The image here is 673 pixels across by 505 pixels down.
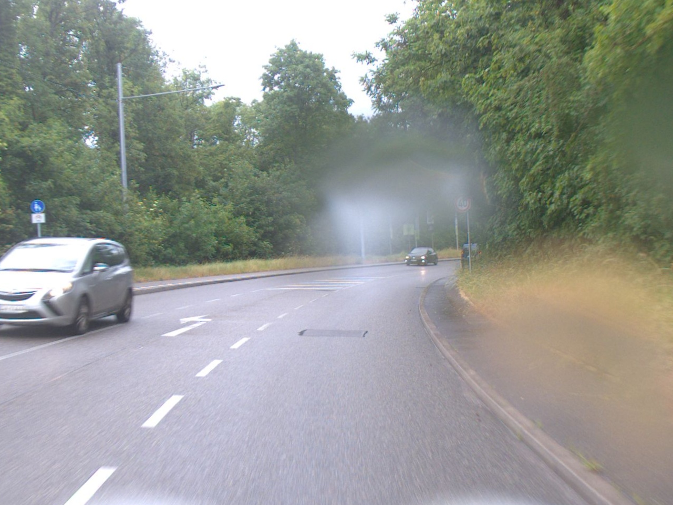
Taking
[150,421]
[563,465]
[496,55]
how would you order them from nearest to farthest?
1. [563,465]
2. [150,421]
3. [496,55]

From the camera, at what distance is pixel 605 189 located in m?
13.6

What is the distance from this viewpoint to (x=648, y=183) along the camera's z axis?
11.8 m

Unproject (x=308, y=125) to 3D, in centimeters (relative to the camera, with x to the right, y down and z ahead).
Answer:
(-250, -1064, 7433)

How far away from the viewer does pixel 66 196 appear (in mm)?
35149

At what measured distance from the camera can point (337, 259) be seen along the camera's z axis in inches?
2730

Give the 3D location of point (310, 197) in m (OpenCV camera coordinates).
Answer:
(-2.12, -4.30, 69.73)

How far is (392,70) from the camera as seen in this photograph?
2360cm

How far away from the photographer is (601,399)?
7.96 m

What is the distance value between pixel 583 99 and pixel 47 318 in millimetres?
9402

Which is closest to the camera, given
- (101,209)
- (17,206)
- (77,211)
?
(17,206)

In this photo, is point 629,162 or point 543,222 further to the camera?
point 543,222

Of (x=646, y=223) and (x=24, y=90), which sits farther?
(x=24, y=90)

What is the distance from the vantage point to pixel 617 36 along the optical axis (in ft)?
35.6

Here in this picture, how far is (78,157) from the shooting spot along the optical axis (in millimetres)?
38477

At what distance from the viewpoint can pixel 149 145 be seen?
194 feet

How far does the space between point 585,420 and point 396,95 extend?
61.3 feet

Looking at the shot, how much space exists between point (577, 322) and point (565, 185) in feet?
24.0

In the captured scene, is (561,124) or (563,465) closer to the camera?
(563,465)

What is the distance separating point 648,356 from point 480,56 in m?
15.0

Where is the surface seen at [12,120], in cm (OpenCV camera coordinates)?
(-1262, -491, 3257)

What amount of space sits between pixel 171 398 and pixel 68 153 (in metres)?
31.7

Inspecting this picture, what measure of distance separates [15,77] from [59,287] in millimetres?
26090
